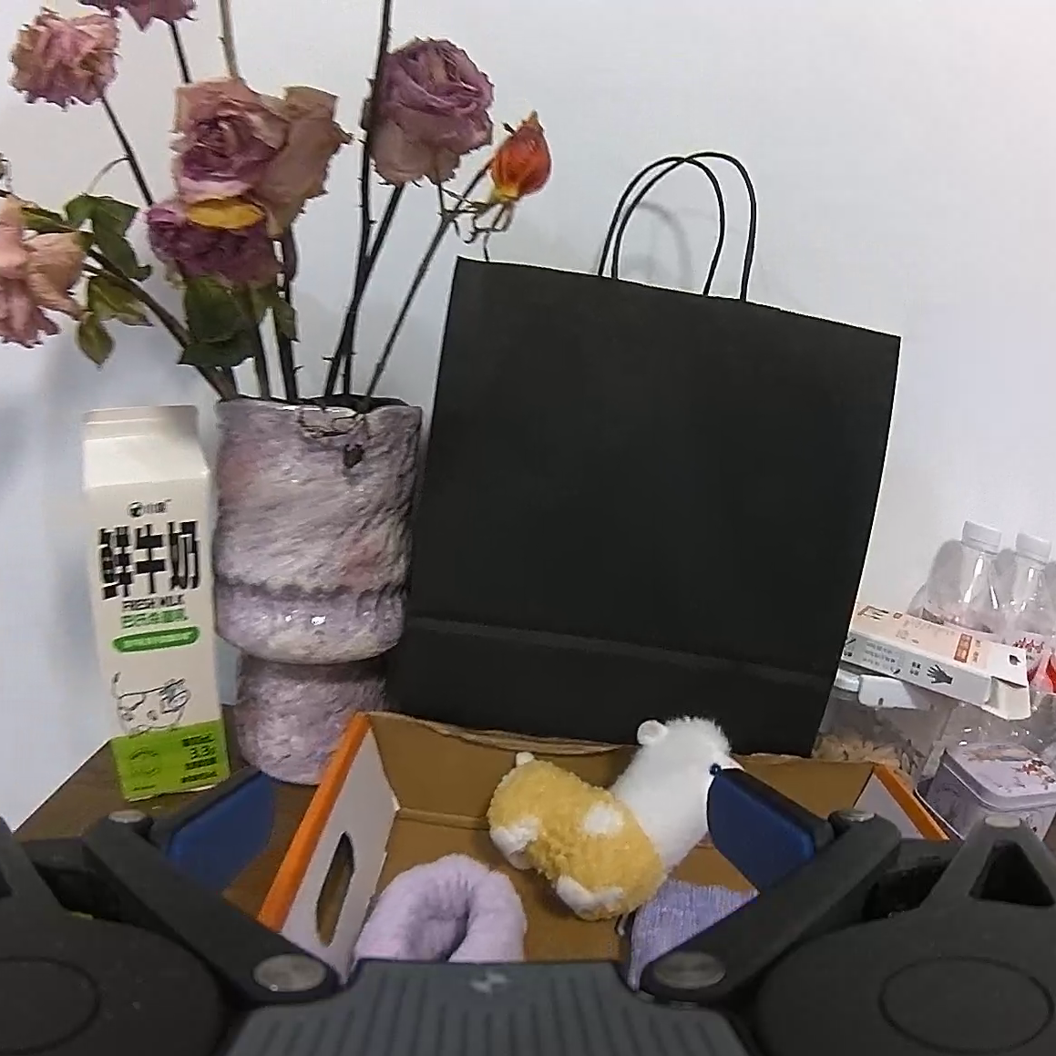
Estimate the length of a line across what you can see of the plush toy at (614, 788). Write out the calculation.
True size: about 10.0 cm
Edges: (546, 878), (665, 724)
Apparent size = sqrt((665 - 546)^2 + (878 - 724)^2) = 195 px
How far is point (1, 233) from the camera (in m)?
0.22
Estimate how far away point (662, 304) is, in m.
0.33
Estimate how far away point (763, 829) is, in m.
0.11
